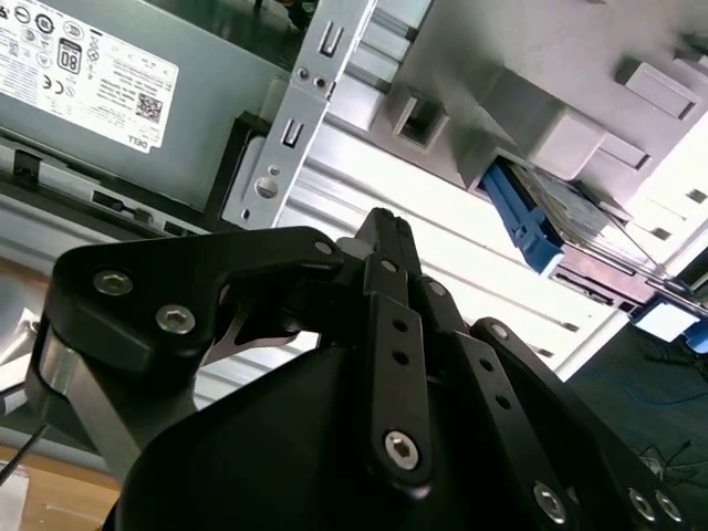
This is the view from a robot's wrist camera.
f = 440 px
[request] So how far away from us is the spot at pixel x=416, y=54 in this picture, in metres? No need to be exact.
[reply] 0.31 m
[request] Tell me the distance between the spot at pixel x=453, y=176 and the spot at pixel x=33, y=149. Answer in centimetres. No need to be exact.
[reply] 28 cm
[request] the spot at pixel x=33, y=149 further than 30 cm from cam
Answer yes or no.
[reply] no
